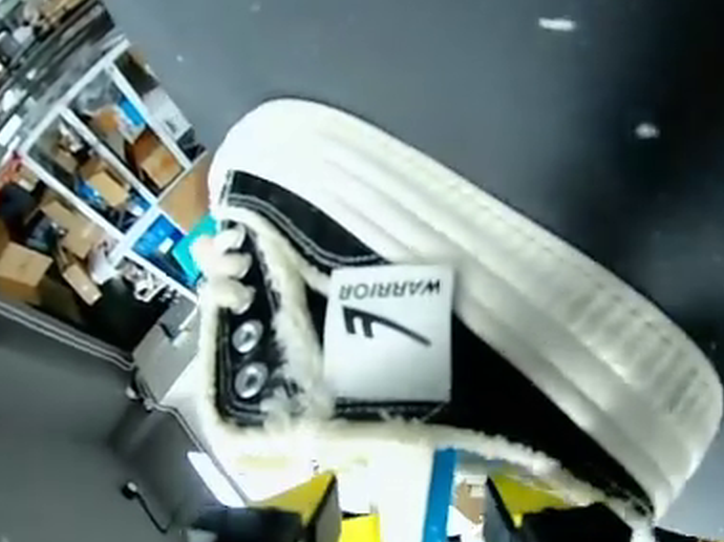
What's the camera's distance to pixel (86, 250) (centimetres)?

249.6 cm

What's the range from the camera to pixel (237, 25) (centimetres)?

13.9 cm

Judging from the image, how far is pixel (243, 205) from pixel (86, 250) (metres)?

3.107 m

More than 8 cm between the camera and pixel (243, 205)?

Yes

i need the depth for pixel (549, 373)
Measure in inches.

3.4 in

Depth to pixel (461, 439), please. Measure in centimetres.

8.8 cm

